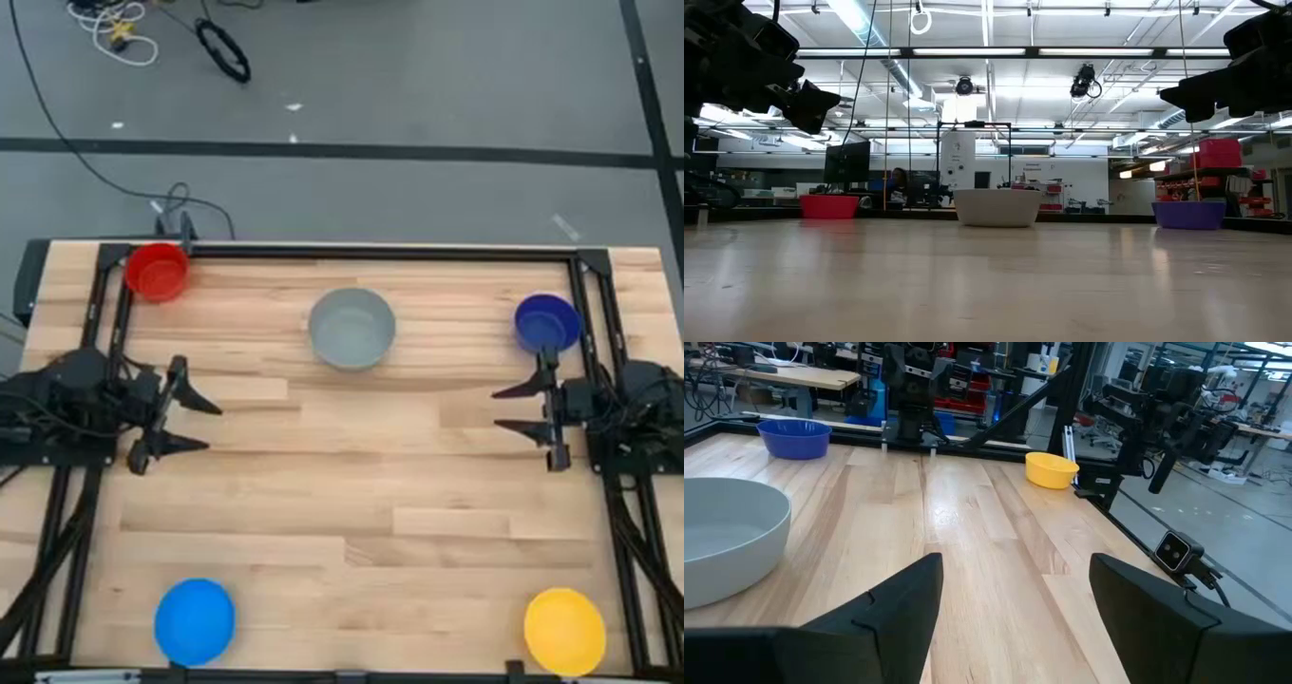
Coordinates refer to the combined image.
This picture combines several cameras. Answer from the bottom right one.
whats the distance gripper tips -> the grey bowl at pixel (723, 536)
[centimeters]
The gap is 37.8 cm.
